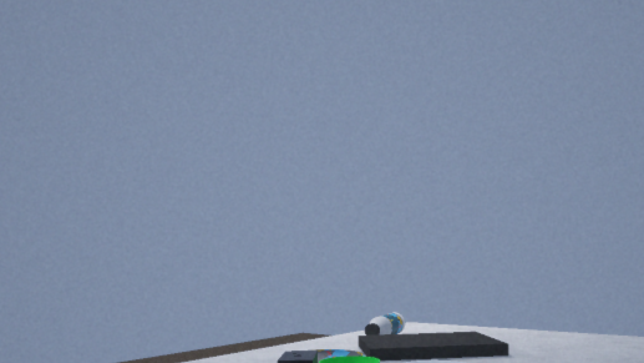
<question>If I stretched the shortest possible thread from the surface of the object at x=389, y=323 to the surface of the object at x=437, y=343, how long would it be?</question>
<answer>3 centimeters</answer>
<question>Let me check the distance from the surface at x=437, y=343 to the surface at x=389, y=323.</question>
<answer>22 centimeters</answer>
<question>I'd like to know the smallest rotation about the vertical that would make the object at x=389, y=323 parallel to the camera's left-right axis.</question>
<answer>63 degrees</answer>
